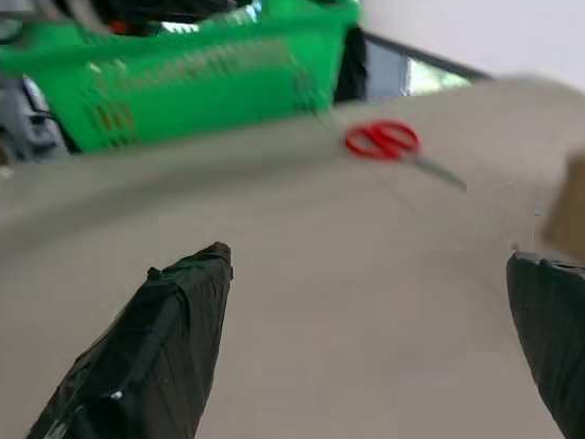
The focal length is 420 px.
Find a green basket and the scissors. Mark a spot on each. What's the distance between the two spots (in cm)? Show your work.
Green basket: at (262, 62), depth: about 50.7 cm
Scissors: at (392, 139), depth: about 49.3 cm
Offset in the image plane: about 18.2 cm
Depth offset = 50.7 - 49.3 = 1.4 cm
Distance = sqrt(offset in the image plane^2 + depth offset^2) = sqrt(18.2^2 + 1.4^2) = 18.3 cm
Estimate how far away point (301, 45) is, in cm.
50.9
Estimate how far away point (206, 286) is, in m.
0.082
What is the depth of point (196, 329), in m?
0.076
